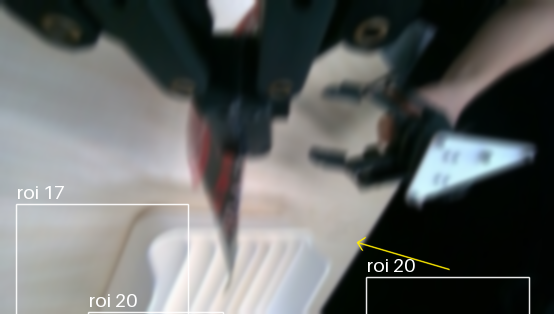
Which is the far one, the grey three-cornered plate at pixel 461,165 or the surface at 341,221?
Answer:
surface at 341,221
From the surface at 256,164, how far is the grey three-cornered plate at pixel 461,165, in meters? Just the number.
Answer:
0.205
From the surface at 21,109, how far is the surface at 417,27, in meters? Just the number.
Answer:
1.619
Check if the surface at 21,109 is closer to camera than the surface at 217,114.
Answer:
no
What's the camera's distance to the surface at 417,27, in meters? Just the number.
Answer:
1.405
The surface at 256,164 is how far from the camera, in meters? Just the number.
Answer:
0.336
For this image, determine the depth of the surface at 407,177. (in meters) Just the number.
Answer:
0.295
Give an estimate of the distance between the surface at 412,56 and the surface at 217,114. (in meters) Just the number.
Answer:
1.644
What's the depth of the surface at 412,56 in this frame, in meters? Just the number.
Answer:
1.469
